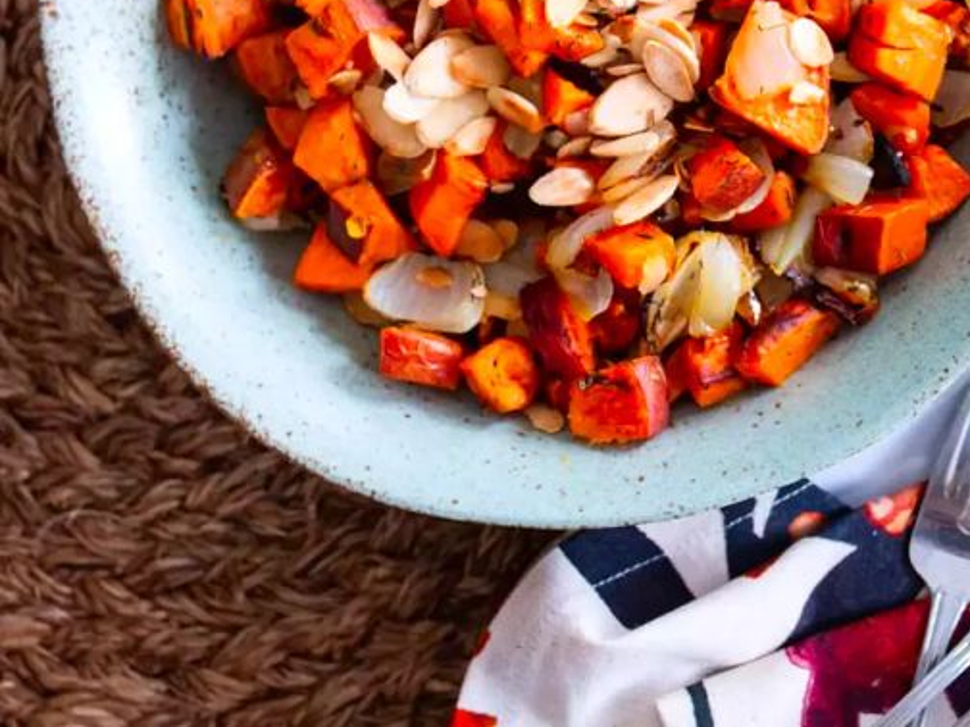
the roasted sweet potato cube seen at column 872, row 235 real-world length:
2.3 cm.
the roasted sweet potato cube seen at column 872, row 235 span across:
1.5 cm.
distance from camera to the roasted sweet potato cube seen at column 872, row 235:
54.3 cm.
